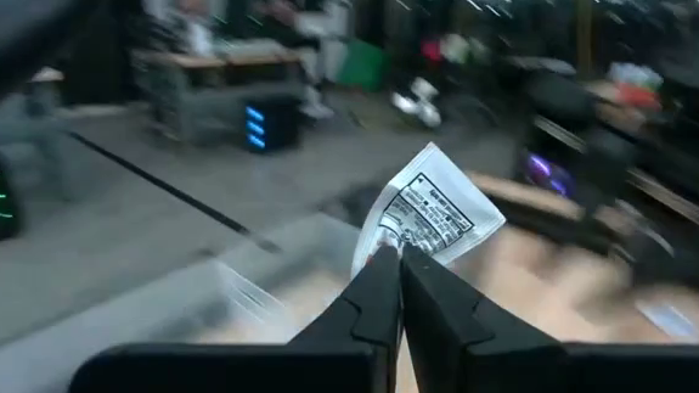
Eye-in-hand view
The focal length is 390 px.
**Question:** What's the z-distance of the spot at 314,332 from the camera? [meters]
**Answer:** 0.062 m

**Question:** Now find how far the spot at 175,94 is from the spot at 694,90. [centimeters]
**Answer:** 355.2 cm

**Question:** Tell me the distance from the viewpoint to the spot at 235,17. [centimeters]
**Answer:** 354.9 cm

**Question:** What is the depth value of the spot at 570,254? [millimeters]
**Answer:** 550 mm

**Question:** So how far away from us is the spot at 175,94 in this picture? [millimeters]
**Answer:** 3254 mm

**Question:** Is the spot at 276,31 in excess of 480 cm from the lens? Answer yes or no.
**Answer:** no

